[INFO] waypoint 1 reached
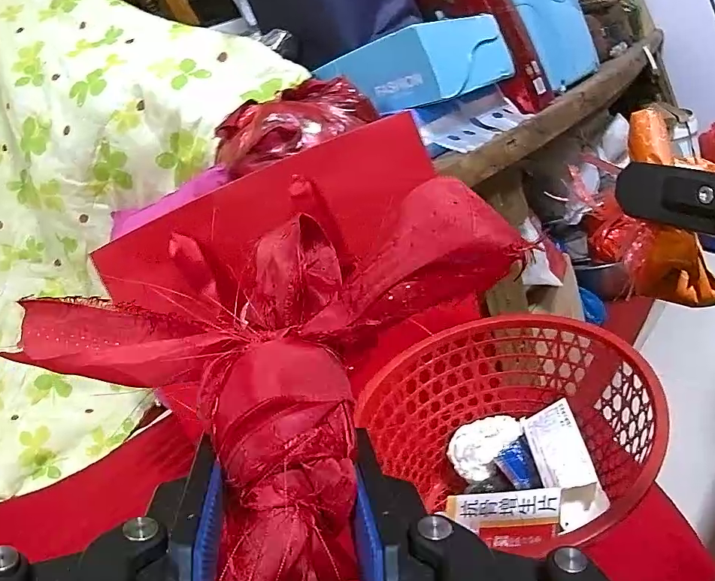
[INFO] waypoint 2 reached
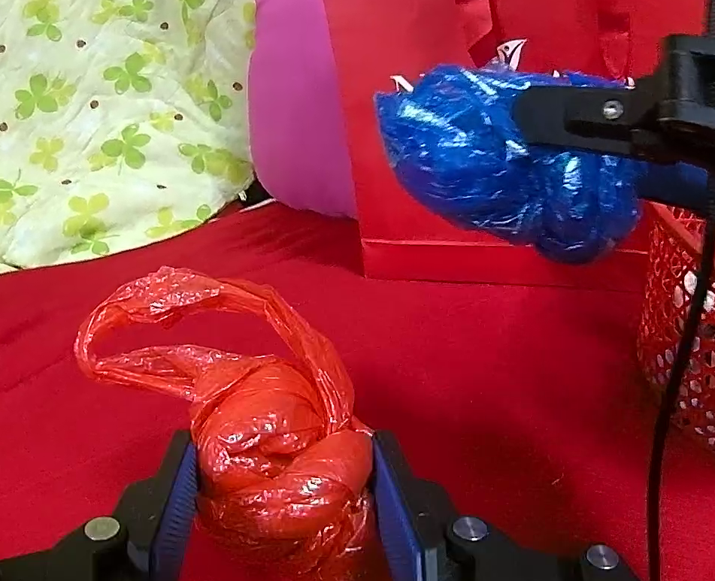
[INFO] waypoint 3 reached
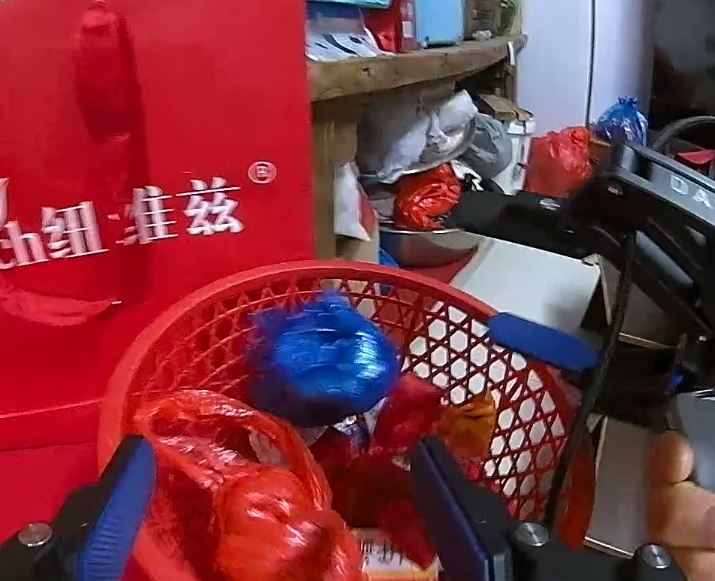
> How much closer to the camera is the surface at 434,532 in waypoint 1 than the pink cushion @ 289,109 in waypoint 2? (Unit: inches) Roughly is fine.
19 inches
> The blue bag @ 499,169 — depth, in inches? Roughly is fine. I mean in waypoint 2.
Approx. 5 inches
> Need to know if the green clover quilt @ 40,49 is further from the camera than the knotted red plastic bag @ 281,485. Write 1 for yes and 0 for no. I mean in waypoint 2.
1
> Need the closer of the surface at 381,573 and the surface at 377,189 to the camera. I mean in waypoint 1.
The surface at 381,573
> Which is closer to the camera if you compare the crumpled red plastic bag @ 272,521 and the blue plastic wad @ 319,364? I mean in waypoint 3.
The crumpled red plastic bag
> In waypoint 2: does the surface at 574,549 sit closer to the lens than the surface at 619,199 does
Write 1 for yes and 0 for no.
0
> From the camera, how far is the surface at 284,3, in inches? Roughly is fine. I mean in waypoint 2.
Approx. 22 inches
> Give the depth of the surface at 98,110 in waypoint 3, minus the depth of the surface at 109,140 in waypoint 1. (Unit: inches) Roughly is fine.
-19 inches
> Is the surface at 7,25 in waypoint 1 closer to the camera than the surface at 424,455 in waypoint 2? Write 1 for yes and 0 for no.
0
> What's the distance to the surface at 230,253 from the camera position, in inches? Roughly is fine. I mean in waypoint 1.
Approx. 16 inches
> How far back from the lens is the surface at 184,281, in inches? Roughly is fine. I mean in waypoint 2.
Approx. 6 inches
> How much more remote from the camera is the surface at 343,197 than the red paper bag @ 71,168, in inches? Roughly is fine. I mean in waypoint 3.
Approx. 20 inches
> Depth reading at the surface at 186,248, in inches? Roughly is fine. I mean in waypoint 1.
Approx. 16 inches
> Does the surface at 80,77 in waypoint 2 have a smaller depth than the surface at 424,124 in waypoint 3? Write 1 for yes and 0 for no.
1
